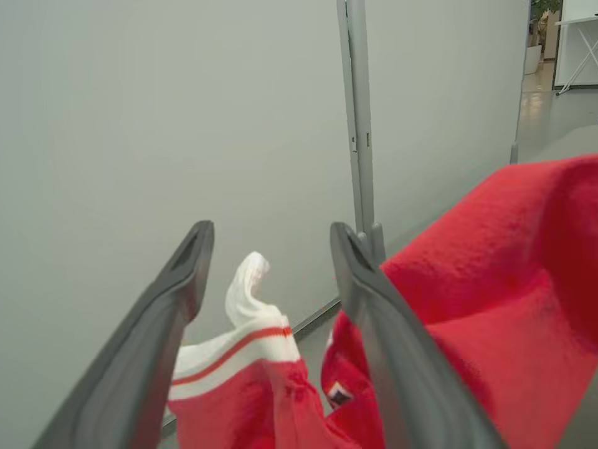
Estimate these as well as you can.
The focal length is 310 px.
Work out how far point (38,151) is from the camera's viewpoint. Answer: ~35.1 centimetres
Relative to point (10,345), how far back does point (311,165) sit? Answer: ~29.0 centimetres
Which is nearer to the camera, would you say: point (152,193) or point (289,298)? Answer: point (152,193)
